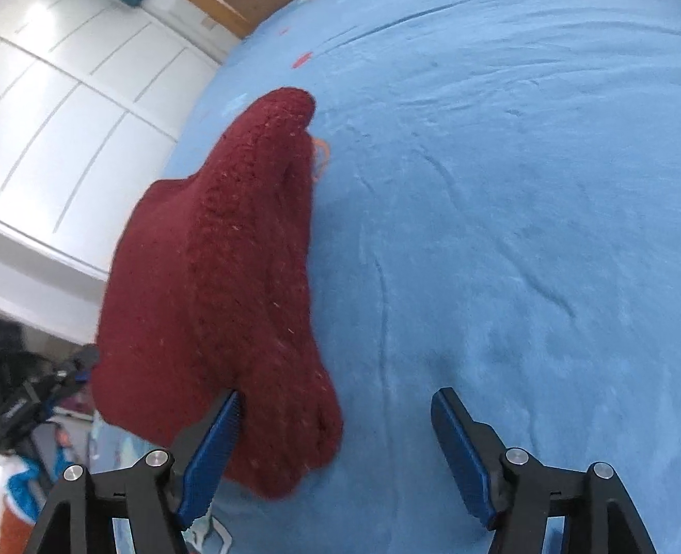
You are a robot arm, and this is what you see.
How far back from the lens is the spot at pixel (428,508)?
8.4cm.
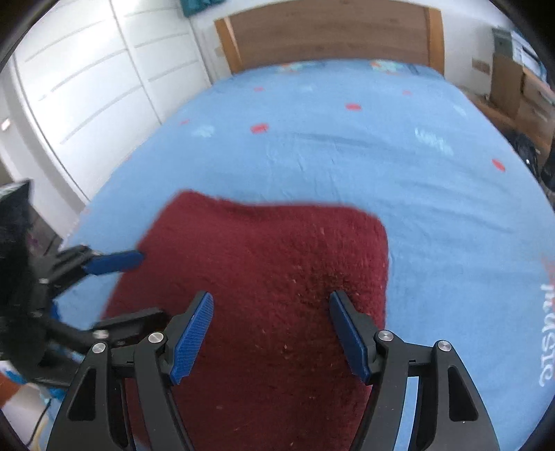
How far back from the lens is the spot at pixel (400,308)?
16.0cm.
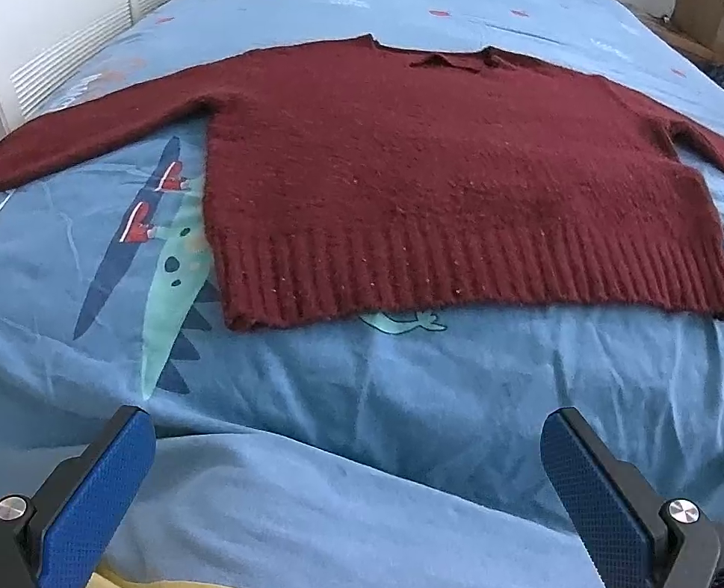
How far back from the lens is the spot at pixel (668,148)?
39.9cm.
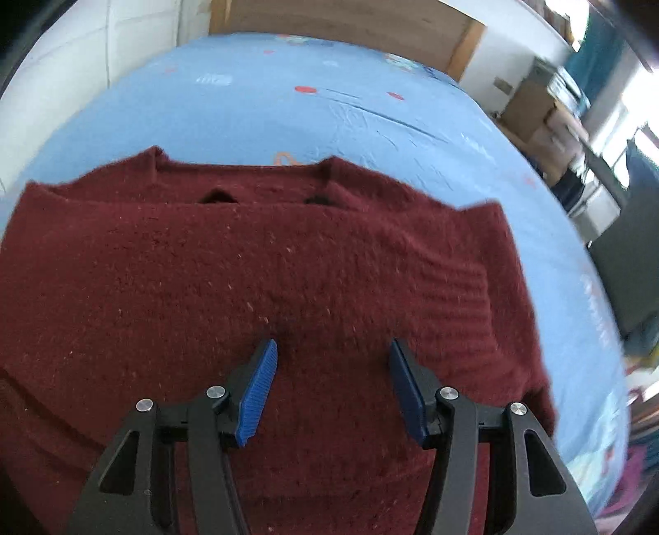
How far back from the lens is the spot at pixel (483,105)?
117.2cm.
